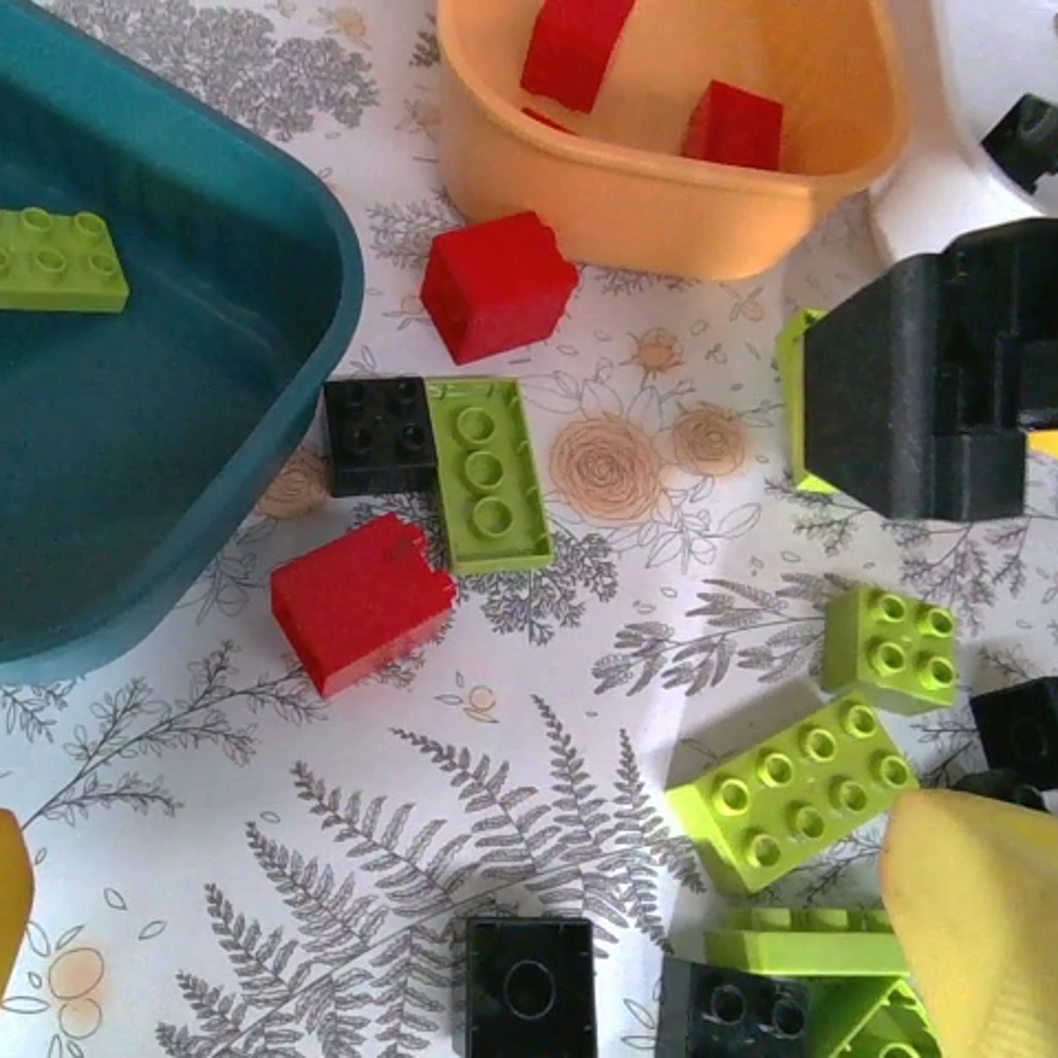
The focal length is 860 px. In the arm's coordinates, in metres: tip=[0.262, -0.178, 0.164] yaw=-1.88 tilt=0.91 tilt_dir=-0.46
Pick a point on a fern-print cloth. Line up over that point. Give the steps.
Fern-print cloth: pixel (261, 858)
Spot straight below the gripper: (345, 902)
Error right in the image: about -0.023 m
Error up in the image: about 0.010 m
Image right, in the arm's axes = (cos(yaw), sin(yaw)) = (cos(-1.88), sin(-1.88)) = (-0.304, -0.953)
Image up, in the arm's axes = (-sin(yaw), cos(yaw)) = (0.953, -0.304)
Move = error right * image right + error up * image up = -0.023 * (-0.304, -0.953) + 0.010 * (0.953, -0.304) = (0.017, 0.019) m
New position = tip + move = (0.262, -0.178) + (0.017, 0.019) = (0.279, -0.159) m
Distance to move = sqrt(0.017^2 + 0.019^2) = 0.025 m
Lined up already (within 0.02 m)? 0.025 >= 0.02, so no
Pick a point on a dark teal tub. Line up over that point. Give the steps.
Dark teal tub: pixel (5, 519)
Spot straight below the gripper: (345, 902)
Error right in the image: about -0.103 m
Error up in the image: about 0.102 m
Image right, in the arm's axes = (cos(yaw), sin(yaw)) = (cos(-1.88), sin(-1.88)) = (-0.304, -0.953)
Image up, in the arm's axes = (-sin(yaw), cos(yaw)) = (0.953, -0.304)
Move = error right * image right + error up * image up = -0.103 * (-0.304, -0.953) + 0.102 * (0.953, -0.304) = (0.129, 0.067) m
New position = tip + move = (0.262, -0.178) + (0.129, 0.067) = (0.391, -0.111) m
Distance to move = sqrt(0.129^2 + 0.067^2) = 0.145 m
Lined up already (within 0.02 m)? 0.145 >= 0.02, so no
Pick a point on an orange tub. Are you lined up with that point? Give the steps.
Orange tub: pixel (629, 203)
Spot straight below the gripper: (345, 902)
Error right in the image: about 0.080 m
Error up in the image: about 0.207 m
Image right, in the arm's axes = (cos(yaw), sin(yaw)) = (cos(-1.88), sin(-1.88)) = (-0.304, -0.953)
Image up, in the arm's axes = (-sin(yaw), cos(yaw)) = (0.953, -0.304)
Move = error right * image right + error up * image up = 0.080 * (-0.304, -0.953) + 0.207 * (0.953, -0.304) = (0.173, -0.139) m
New position = tip + move = (0.262, -0.178) + (0.173, -0.139) = (0.435, -0.317) m
Distance to move = sqrt(0.173^2 + (-0.139)^2) = 0.222 m
Lined up (within 0.02 m)? 0.222 >= 0.02, so no
